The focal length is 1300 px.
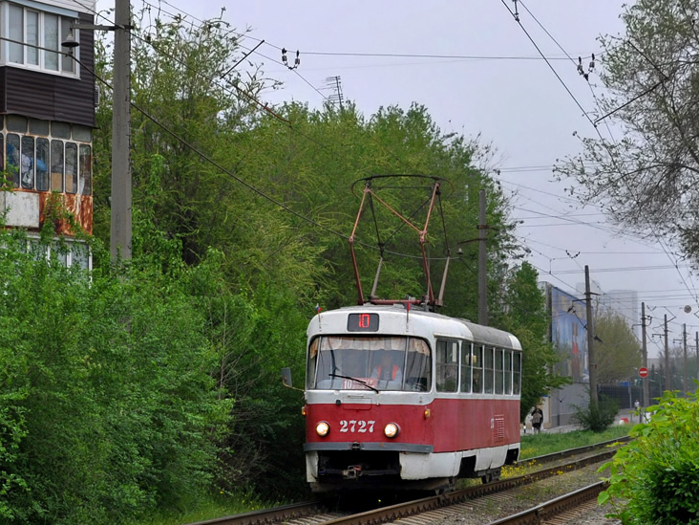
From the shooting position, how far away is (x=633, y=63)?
31782mm

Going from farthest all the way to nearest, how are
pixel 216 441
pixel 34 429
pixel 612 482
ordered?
pixel 216 441 → pixel 34 429 → pixel 612 482

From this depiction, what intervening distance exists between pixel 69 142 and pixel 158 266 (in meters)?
15.2

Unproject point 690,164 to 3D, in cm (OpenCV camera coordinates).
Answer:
(832, -240, 3141)

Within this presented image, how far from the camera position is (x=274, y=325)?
23527mm

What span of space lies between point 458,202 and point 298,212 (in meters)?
12.1

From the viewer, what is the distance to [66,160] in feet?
111

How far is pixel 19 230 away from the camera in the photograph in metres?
15.7

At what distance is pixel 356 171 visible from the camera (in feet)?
165

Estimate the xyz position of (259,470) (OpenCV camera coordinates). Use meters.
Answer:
(-1.54, 3.57, 22.41)

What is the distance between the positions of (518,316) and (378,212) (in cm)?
1304

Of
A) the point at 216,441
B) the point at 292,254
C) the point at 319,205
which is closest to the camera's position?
the point at 216,441

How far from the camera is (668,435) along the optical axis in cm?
730

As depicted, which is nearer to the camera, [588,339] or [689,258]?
[689,258]

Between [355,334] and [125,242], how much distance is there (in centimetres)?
429

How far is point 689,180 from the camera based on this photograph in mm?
31605

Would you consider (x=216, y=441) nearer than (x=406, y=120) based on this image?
Yes

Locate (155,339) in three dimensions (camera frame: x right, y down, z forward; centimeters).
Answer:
(-254, 100, 1724)

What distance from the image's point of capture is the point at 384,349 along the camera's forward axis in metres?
20.5

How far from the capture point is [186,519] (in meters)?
17.9

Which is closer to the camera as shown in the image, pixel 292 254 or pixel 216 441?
pixel 216 441

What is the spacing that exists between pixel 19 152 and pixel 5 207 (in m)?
17.6

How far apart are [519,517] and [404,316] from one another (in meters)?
3.61
